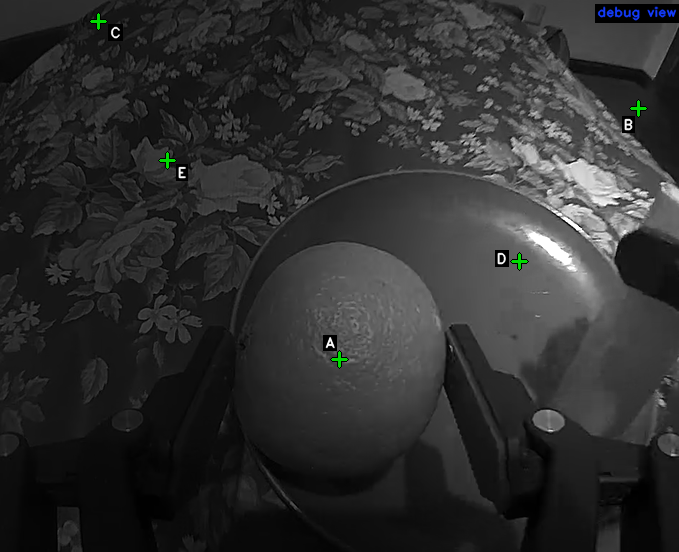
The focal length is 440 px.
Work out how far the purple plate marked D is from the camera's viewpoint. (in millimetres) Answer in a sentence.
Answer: From the lens, the purple plate marked D is about 217 mm away.
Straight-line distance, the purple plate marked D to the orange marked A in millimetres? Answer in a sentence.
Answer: The Euclidean distance from the purple plate marked D to the orange marked A measures 155 mm.
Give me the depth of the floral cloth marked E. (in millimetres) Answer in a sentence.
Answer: The floral cloth marked E lies at roughly 258 mm from the camera.
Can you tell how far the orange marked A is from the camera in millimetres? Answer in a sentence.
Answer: The estimated depth of the orange marked A from the camera is 96 mm.
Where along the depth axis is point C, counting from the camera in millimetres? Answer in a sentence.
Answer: The depth of point C is 390 mm.
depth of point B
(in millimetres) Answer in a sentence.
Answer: In this image, the depth of point B is roughly 1609 mm.
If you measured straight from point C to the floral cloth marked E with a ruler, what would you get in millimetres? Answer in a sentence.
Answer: Going straight from point C to the floral cloth marked E covers 304 mm.
